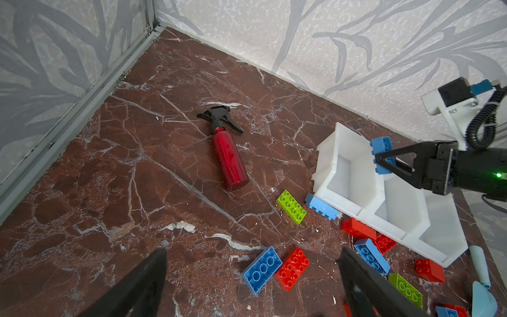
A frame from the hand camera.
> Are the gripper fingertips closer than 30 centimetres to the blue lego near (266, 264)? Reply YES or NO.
YES.
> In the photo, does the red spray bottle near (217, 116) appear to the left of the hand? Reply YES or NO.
YES.
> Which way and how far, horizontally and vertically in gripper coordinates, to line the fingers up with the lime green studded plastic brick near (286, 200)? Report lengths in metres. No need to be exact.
The sideways and vertical offset from the gripper's axis to the lime green studded plastic brick near (286, 200) is 0.07 metres to the right and 0.16 metres down.
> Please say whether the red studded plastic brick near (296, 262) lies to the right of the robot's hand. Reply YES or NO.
YES.
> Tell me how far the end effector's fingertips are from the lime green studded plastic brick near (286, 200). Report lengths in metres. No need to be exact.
Around 0.29 metres to the lime green studded plastic brick near (286, 200).
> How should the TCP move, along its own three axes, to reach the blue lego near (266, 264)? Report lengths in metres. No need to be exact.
The hand-frame displacement from the fingertips to the blue lego near (266, 264) is 0.03 metres to the right, 0.20 metres down and 0.13 metres forward.
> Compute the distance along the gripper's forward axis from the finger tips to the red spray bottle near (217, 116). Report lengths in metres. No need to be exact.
0.32 metres from the fingertips.
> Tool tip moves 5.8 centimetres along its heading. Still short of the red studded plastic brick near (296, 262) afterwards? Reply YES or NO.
YES.
